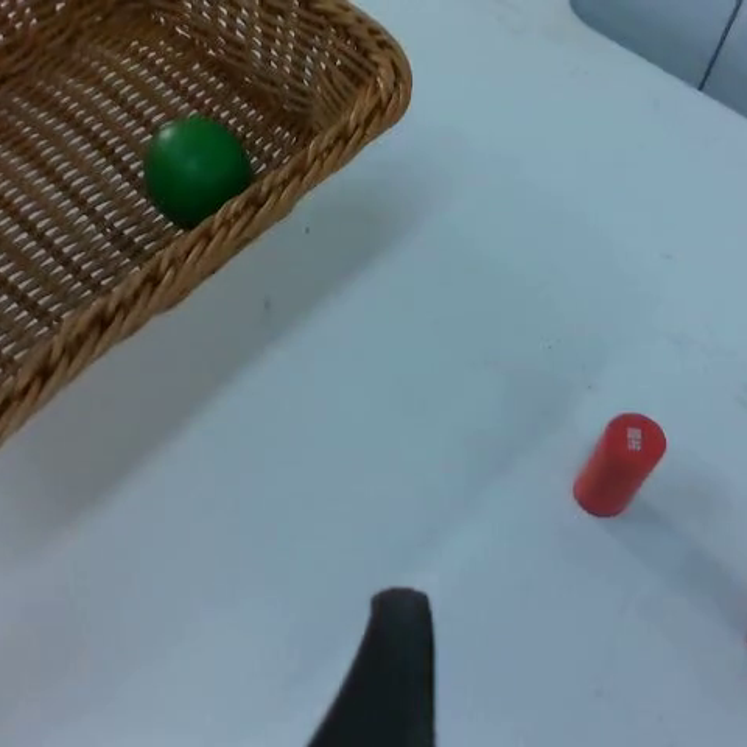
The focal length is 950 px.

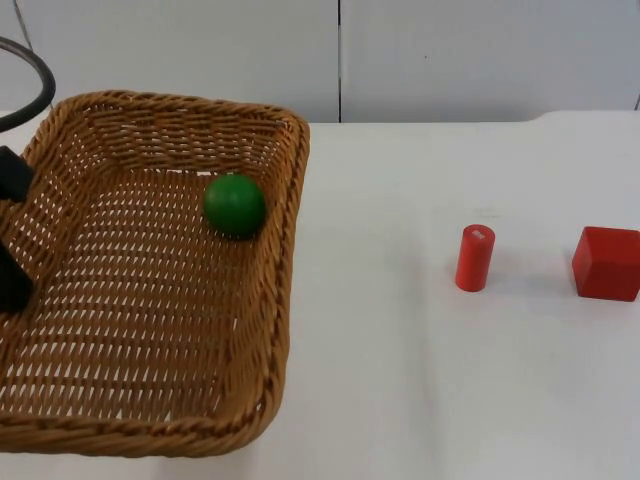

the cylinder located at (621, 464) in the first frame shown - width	2.7 cm
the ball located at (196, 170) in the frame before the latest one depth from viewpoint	45.7 cm
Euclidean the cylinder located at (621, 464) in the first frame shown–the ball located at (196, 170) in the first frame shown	24.6 cm
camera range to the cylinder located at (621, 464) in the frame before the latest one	44.7 cm
